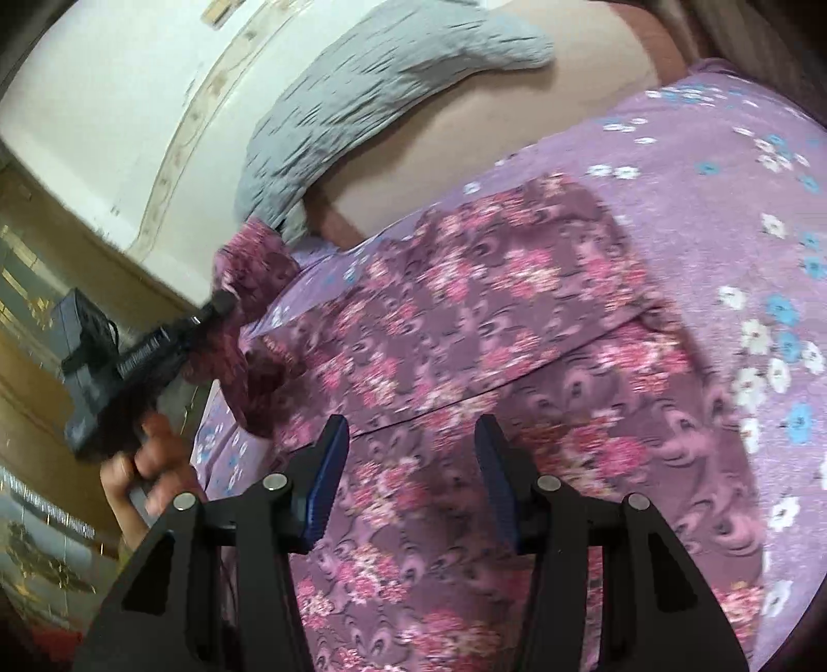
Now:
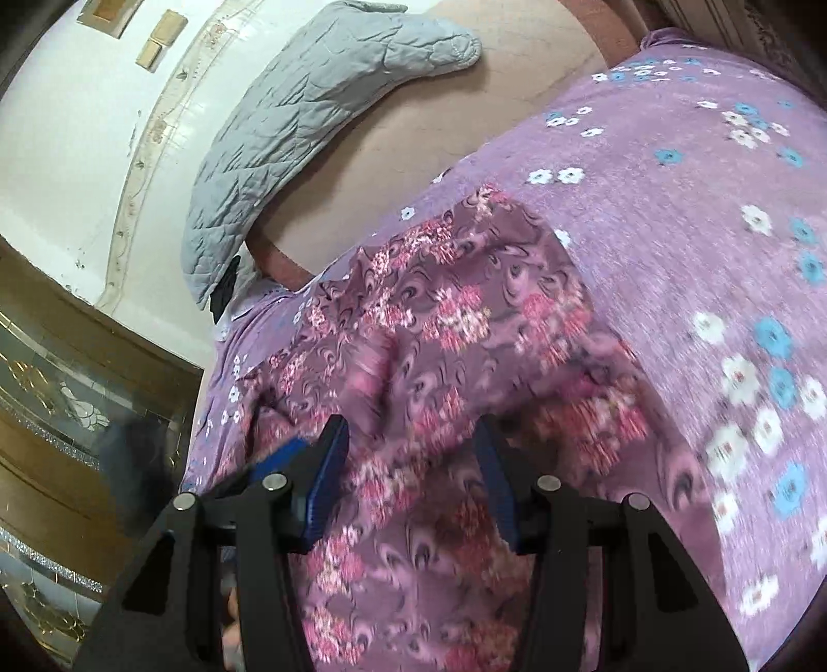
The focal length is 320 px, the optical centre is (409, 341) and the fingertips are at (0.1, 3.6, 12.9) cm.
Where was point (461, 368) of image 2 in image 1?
[533, 312]
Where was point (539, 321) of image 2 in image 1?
[603, 278]
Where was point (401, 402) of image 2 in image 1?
[472, 340]
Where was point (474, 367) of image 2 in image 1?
[544, 311]
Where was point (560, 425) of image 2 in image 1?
[617, 358]
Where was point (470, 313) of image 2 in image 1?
[541, 269]
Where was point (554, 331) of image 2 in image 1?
[618, 283]
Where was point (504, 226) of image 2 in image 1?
[572, 203]
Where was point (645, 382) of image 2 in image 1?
[686, 330]
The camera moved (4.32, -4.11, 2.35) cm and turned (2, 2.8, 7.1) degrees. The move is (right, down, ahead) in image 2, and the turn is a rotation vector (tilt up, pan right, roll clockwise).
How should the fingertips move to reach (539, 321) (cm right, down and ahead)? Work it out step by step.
Same point in image 1: (603, 278)
Lens distortion: too large to triangulate
Depth by eye ≈ 16.6 cm
Right of the camera ≈ 7.1 cm
Down from the camera ≈ -1.1 cm
Offset = (right, down, depth) - fingertips = (7.1, -1.1, 16.6) - (0.1, 3.6, 12.9) = (7.0, -4.7, 3.7) cm
Would the fingertips close on that exact spot? no
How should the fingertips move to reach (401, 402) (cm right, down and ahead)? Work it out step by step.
Same point in image 1: (472, 340)
Lens distortion: small
With the camera's turn undone = (472, 340) rotated by (-2, -2.8, -7.1) degrees = (456, 344)
Shift in y = 344 - 402 = -58 px
Pixels from centre = 344 - 341 = 3 px
Depth = (focal length · move down - pixels from centre · move ahead) / shift = (320 · (-4.11) - 3 · 2.35) / (-58) = (-1315.2 - 7.05) / (-58) = -1322.25 / (-58) = 22.8 cm
Right of the camera = (x - centre x) · depth / focal length = (401 - 409) · 22.8 / 320 = -0.6 cm
Down from the camera = (y - centre y) · depth / focal length = (402 - 341) · 22.8 / 320 = 4.3 cm
Offset = (right, down, depth) - fingertips = (-0.6, 4.3, 22.8) - (0.1, 3.6, 12.9) = (-0.7, 0.7, 9.9) cm
Would the fingertips close on that exact spot? no
